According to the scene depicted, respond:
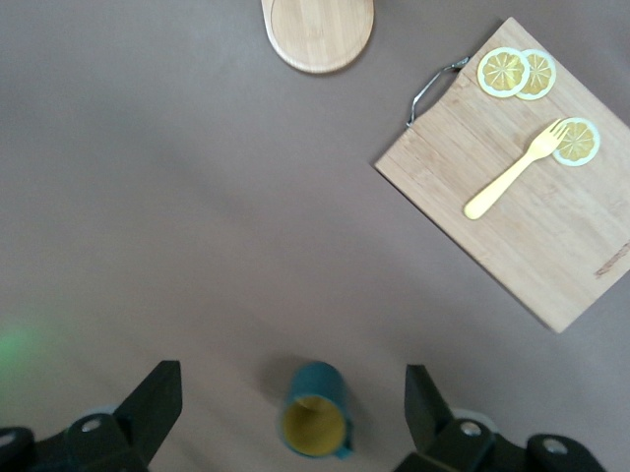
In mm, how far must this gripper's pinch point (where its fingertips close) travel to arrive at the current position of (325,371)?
370

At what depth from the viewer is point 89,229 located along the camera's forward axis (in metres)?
0.538

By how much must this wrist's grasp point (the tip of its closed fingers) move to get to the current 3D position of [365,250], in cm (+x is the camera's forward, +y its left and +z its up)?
(35.0, -7.4, 4.9)

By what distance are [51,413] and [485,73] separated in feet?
2.549

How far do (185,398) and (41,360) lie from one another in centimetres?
22.6

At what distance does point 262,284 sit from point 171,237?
0.143 m

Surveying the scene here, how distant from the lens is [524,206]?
1.574ft

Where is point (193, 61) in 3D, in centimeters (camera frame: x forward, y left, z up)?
(50.1, 16.5, 23.7)

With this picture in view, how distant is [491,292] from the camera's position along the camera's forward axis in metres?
0.508

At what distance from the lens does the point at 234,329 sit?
21.27 inches

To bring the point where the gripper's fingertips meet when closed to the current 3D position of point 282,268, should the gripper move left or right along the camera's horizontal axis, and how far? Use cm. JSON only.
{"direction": "left", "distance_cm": 3.9}

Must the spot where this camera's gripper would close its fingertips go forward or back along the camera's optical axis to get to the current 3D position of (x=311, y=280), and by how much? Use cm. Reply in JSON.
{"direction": "forward", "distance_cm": 36.0}

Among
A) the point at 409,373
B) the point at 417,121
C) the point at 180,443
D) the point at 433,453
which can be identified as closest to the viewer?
the point at 433,453

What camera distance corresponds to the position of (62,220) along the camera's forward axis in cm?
53.9

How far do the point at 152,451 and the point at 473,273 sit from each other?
0.464 m

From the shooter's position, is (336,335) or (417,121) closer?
(417,121)

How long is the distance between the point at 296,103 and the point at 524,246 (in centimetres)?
34.7

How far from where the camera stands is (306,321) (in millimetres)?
532

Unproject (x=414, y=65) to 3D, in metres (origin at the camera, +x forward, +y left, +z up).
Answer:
(0.483, -0.123, 0.223)

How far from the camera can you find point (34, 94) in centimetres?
52.1

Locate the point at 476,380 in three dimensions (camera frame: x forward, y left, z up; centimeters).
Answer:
(52.3, -21.9, -19.3)

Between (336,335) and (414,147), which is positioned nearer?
(414,147)

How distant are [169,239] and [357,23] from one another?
1.239 ft

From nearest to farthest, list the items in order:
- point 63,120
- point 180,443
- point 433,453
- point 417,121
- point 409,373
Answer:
point 433,453 → point 409,373 → point 417,121 → point 63,120 → point 180,443

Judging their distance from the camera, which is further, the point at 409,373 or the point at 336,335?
the point at 336,335

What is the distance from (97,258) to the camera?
542 millimetres

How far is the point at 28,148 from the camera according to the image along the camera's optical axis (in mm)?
531
